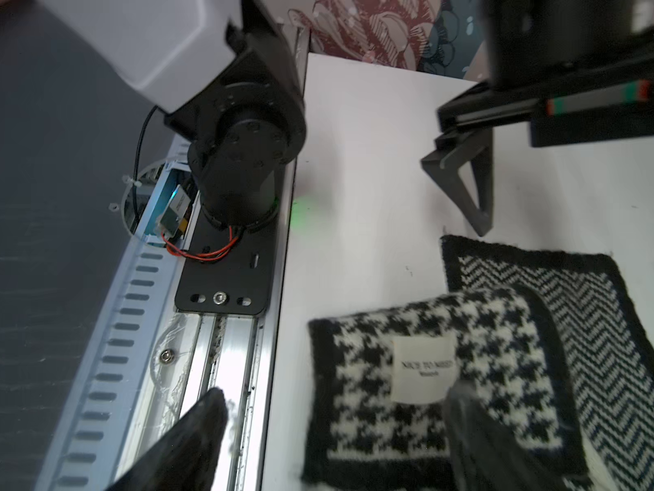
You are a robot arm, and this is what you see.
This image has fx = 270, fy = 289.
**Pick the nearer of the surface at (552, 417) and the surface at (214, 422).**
the surface at (214, 422)

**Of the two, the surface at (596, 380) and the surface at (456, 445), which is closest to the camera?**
the surface at (456, 445)

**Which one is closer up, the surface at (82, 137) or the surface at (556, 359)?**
the surface at (556, 359)

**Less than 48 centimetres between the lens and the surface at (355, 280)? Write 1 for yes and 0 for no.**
1

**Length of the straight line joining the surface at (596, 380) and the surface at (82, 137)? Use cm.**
around 53.4 centimetres

